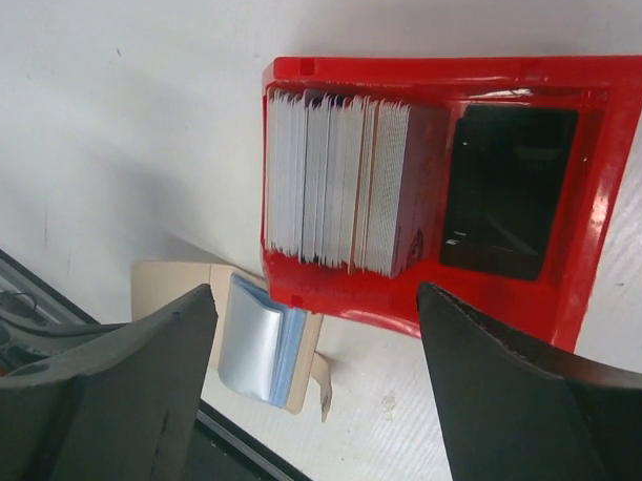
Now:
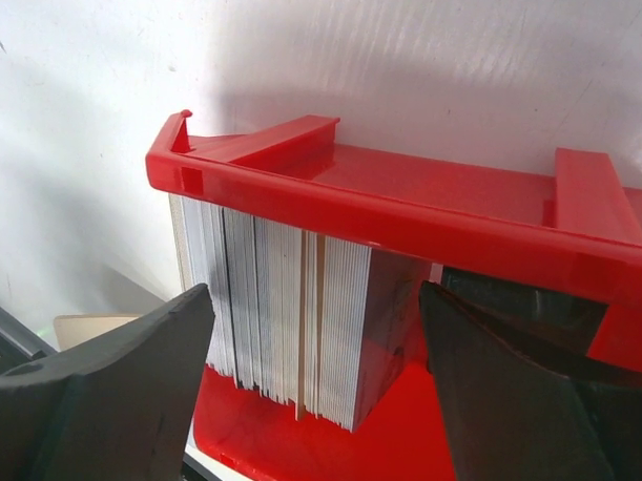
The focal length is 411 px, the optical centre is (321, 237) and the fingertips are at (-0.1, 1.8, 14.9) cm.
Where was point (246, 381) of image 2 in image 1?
[308, 255]
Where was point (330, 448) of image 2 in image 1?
[373, 294]
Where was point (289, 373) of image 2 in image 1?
[344, 235]
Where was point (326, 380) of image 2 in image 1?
[372, 237]
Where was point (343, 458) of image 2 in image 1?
[382, 300]
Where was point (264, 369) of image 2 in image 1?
[324, 238]
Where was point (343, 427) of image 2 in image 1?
[383, 275]
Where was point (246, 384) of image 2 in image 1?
[308, 258]
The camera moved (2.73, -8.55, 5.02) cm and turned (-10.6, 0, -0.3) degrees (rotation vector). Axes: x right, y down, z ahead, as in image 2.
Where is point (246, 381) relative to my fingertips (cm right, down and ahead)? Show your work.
Match in image 1: (308, 255)
Lens distortion: small
Without the rotation = (308, 255) rotated by (10.6, 0, 0.3) degrees = (308, 178)
Shift in y = 178 - 381 = -203 px
Pixels from centre = 178 - 237 = -59 px
Depth = (focal length * move down - pixels from centre * move ahead) / shift = (411 * (-8.55) - (-59) * 5.02) / (-203) = (-3514.05 - (-296.18)) / (-203) = -3217.87 / (-203) = 15.9 cm
Right of the camera = (x - centre x) * depth / focal length = (246 - 321) * 15.9 / 411 = -2.9 cm
Down from the camera = (y - centre y) * depth / focal length = (381 - 237) * 15.9 / 411 = 5.6 cm
Offset = (right, down, depth) - fingertips = (-2.9, 5.6, 15.9) - (-0.1, 1.8, 14.9) = (-2.8, 3.8, 1.0) cm
Would closing now pinch that exact spot? no
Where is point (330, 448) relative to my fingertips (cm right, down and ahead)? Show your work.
Match in image 1: (373, 294)
Lens distortion: small
Without the rotation = (373, 294) rotated by (10.6, 0, 0.3) degrees = (372, 218)
Shift in y = 218 - 448 = -230 px
Pixels from centre = 218 - 237 = -19 px
Depth = (focal length * move down - pixels from centre * move ahead) / shift = (411 * (-8.55) - (-19) * 5.02) / (-230) = (-3514.05 - (-95.38)) / (-230) = -3418.67 / (-230) = 14.9 cm
Right of the camera = (x - centre x) * depth / focal length = (330 - 321) * 14.9 / 411 = 0.3 cm
Down from the camera = (y - centre y) * depth / focal length = (448 - 237) * 14.9 / 411 = 7.6 cm
Offset = (right, down, depth) - fingertips = (0.3, 7.6, 14.9) - (-0.1, 1.8, 14.9) = (0.4, 5.8, 0.0) cm
Would closing now pinch that exact spot? no
